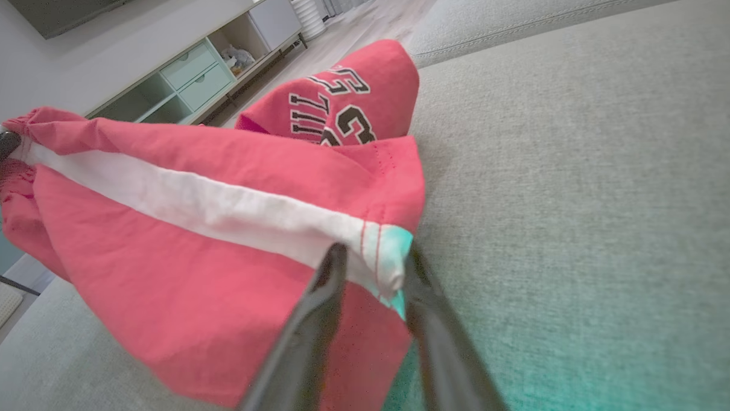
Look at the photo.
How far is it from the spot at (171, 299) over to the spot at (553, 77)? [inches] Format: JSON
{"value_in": 9.4}
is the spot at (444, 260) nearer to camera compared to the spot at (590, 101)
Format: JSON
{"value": true}
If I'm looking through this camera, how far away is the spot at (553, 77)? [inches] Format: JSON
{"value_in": 7.3}
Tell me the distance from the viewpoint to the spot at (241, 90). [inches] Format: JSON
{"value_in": 104.8}
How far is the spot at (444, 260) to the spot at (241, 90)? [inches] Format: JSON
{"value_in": 116.2}
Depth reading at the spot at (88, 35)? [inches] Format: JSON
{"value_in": 70.3}
